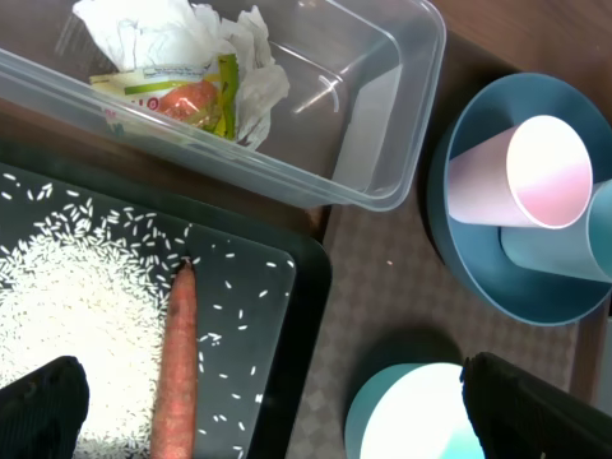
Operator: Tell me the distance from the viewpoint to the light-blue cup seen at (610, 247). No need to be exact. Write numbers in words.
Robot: three hundred twelve millimetres
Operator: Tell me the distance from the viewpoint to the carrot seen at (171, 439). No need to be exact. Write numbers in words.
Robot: two hundred forty-nine millimetres
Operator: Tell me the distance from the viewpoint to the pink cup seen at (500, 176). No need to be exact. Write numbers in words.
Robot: two hundred seventy millimetres
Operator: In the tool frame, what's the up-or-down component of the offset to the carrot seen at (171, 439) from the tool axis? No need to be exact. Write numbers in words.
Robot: down by one hundred fifty millimetres
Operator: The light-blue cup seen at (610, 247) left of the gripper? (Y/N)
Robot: N
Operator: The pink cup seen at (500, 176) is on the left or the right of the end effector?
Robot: right
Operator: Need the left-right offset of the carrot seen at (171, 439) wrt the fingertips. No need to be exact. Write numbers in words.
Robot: left by sixty millimetres
